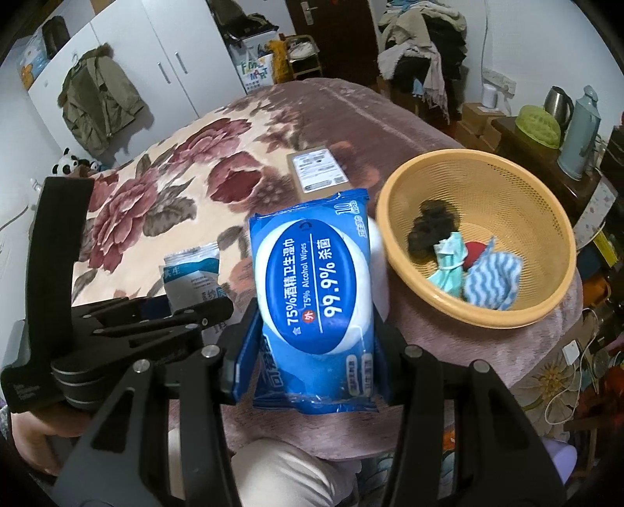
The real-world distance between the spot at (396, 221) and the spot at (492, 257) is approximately 13.8 centimetres.
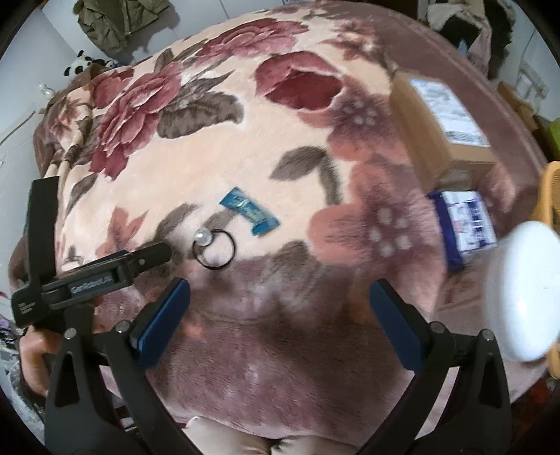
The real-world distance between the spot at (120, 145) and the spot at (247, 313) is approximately 61.8 centimetres.
